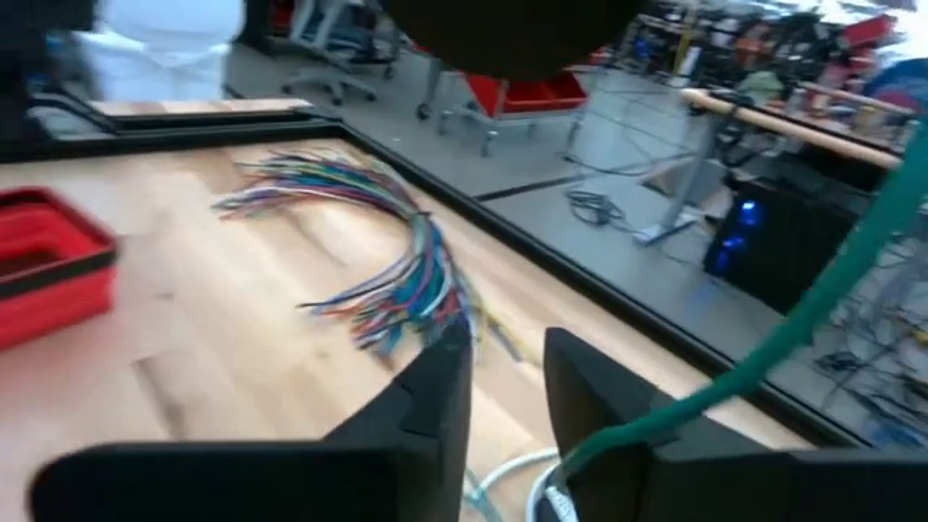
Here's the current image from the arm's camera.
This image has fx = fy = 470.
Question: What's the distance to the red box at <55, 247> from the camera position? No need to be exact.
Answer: Approx. 14 inches

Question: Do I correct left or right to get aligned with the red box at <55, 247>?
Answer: Left

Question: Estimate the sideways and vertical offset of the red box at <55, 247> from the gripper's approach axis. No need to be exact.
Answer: Left 13 inches / down 2 inches

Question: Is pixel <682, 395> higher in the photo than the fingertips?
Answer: No

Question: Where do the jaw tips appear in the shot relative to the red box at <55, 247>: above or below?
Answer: Below

